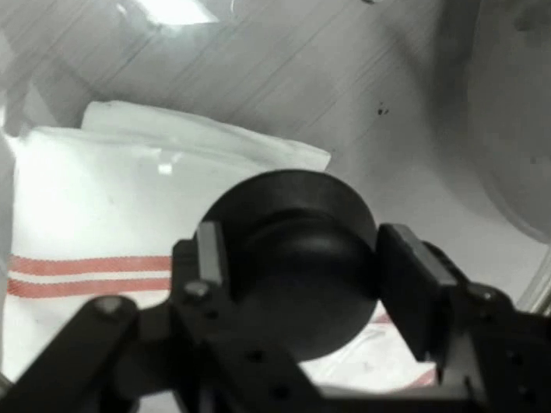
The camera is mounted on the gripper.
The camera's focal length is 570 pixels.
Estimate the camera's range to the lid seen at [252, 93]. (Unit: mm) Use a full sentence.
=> By my estimate, the lid seen at [252, 93] is 315 mm from the camera.
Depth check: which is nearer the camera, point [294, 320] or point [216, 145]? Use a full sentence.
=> Between point [216, 145] and point [294, 320], the nearer to the camera turns out to be point [294, 320].
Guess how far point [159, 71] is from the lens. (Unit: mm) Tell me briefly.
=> Measured from the camera, point [159, 71] is 289 mm away.
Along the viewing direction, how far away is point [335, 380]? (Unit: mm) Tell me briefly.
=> In camera coordinates, point [335, 380] has a depth of 434 mm.
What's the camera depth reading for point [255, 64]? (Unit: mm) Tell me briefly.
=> Point [255, 64] is at a depth of 308 mm.
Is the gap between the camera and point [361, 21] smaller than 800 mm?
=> Yes.
